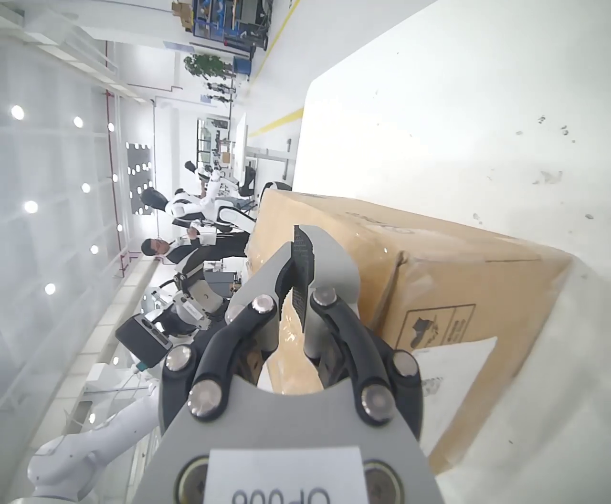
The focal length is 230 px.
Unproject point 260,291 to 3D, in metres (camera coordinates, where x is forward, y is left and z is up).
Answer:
(0.094, 0.016, -0.019)

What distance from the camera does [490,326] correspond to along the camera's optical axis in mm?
130

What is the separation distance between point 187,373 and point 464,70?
1.071ft

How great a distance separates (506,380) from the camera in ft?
0.548

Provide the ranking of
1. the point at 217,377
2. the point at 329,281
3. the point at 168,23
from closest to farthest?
the point at 217,377, the point at 329,281, the point at 168,23

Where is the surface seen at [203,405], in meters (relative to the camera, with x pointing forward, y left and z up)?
(0.055, 0.023, -0.039)

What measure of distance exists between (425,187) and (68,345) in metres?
6.786

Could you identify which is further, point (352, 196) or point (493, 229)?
point (352, 196)

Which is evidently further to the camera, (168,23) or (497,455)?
(168,23)

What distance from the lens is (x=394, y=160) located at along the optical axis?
12.49 inches

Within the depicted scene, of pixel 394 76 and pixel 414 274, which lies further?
pixel 394 76

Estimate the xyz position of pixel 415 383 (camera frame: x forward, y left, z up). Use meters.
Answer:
(0.063, -0.034, -0.040)

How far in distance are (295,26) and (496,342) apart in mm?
3670

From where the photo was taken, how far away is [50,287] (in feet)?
13.836

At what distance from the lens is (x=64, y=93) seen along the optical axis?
162.34 inches

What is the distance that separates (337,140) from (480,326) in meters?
0.430

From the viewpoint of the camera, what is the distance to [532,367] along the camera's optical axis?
16.0 centimetres

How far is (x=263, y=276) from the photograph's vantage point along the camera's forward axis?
0.102m

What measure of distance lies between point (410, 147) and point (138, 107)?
8.189 m

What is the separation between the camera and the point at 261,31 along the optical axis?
4.162 meters

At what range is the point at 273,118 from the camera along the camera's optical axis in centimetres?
351.5

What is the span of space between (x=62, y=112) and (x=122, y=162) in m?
2.028

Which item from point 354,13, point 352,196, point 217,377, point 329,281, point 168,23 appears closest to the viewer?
point 217,377
